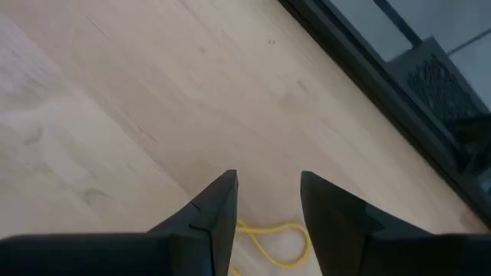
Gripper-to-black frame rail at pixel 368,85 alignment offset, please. 0.090 metres right; 0.025 metres up
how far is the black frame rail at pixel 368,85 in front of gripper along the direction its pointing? roughly 0.112 metres
